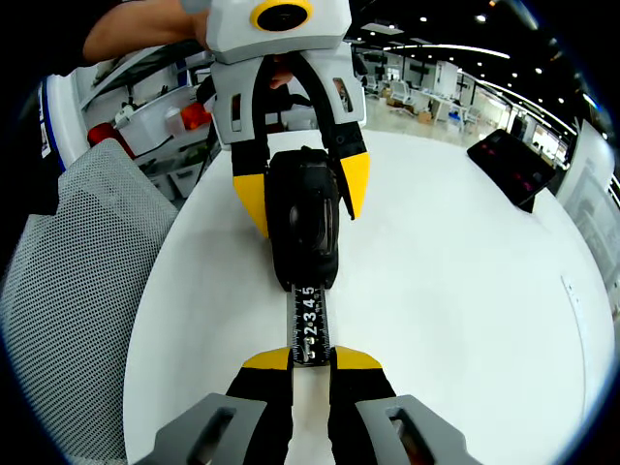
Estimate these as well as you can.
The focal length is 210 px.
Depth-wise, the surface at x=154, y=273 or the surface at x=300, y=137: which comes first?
the surface at x=154, y=273
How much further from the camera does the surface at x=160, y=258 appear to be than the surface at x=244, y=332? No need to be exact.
5 cm
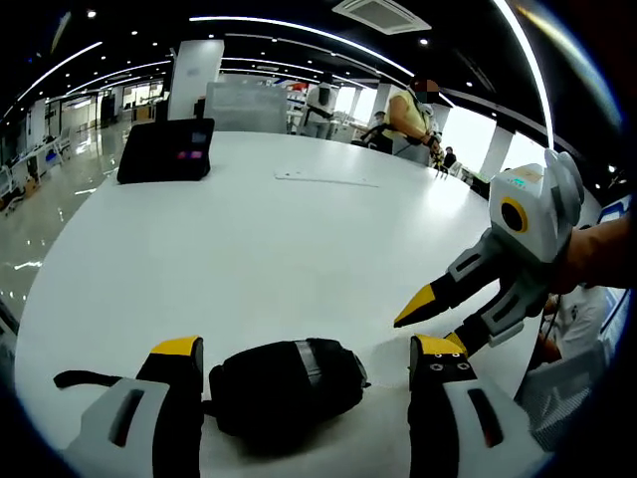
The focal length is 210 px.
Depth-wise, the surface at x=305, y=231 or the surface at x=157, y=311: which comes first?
the surface at x=157, y=311
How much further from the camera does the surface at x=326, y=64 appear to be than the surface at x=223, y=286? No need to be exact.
446 cm
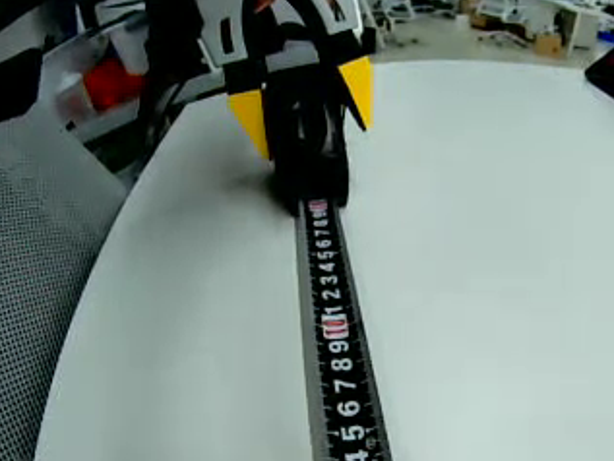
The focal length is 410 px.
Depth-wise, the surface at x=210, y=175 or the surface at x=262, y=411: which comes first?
the surface at x=262, y=411
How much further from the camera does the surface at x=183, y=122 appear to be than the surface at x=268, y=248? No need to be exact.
26 cm
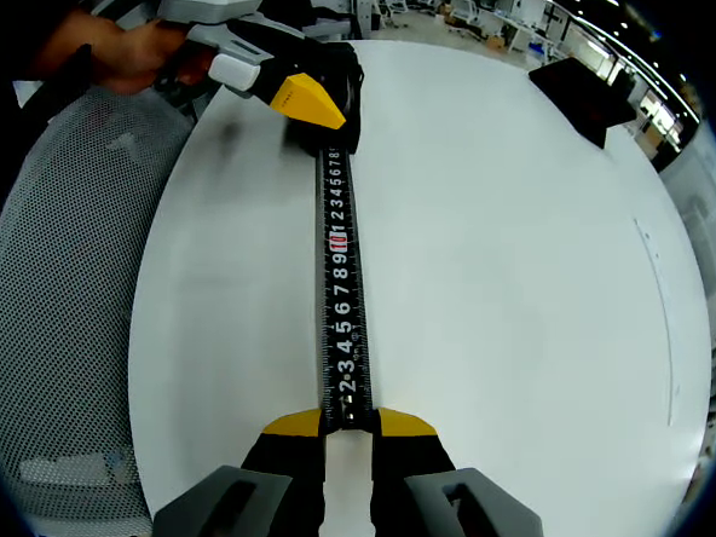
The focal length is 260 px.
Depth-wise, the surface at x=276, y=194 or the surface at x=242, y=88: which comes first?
the surface at x=242, y=88
